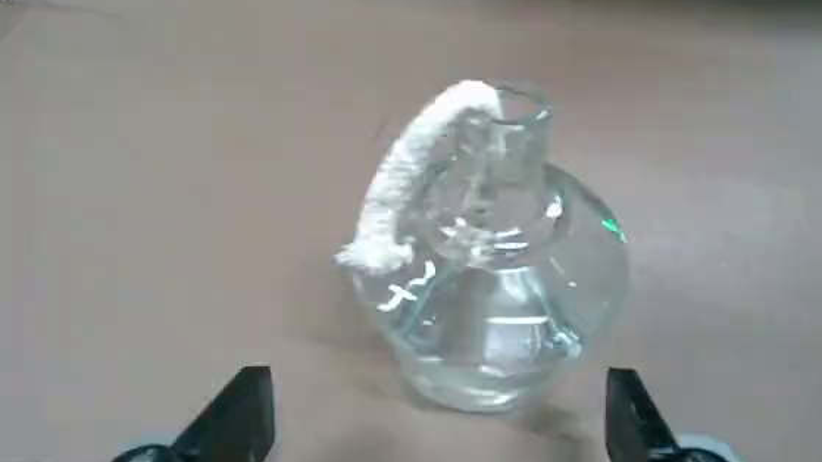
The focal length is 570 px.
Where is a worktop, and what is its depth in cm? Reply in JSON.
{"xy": [221, 124], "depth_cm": 28.1}
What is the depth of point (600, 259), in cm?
18.9
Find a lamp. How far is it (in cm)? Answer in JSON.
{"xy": [493, 303], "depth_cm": 16.0}
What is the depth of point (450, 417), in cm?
17.1
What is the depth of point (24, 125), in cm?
27.3
